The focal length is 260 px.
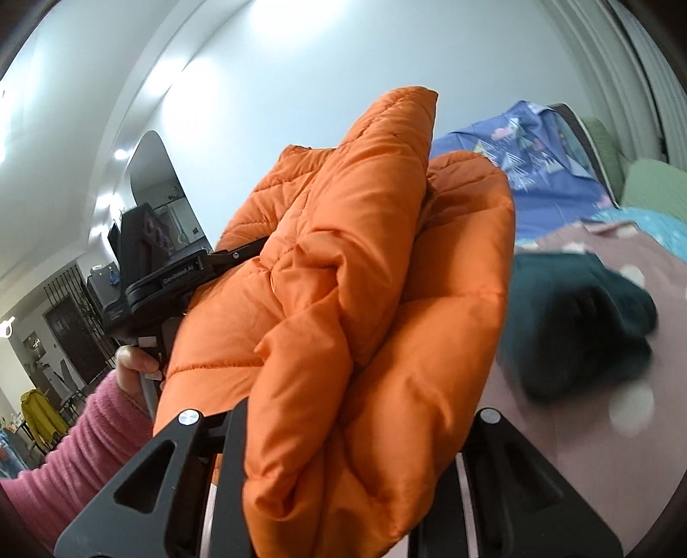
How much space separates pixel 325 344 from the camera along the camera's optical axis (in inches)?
2.93

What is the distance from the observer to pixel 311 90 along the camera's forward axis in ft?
3.613

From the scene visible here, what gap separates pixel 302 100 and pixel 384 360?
1451mm

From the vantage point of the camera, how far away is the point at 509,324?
9.63 inches

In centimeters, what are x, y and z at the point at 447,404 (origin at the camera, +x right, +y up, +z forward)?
(2.9, -3.3, 6.2)

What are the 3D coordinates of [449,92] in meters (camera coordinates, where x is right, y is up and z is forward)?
(0.479, 0.835, 0.880)

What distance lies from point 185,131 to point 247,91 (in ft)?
2.246

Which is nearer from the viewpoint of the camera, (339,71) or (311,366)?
(311,366)

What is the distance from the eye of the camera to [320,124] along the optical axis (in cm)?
116.7

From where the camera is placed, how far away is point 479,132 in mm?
812

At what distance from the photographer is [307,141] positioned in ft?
4.033

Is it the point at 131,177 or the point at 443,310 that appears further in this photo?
the point at 131,177

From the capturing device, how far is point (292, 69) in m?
1.075

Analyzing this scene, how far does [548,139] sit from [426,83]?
1.916 ft

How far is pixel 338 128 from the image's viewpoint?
3.746 ft

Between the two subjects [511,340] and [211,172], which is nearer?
[511,340]

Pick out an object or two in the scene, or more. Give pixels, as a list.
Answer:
- pink polka-dot bed [601, 429]

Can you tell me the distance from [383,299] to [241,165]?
1.667 metres
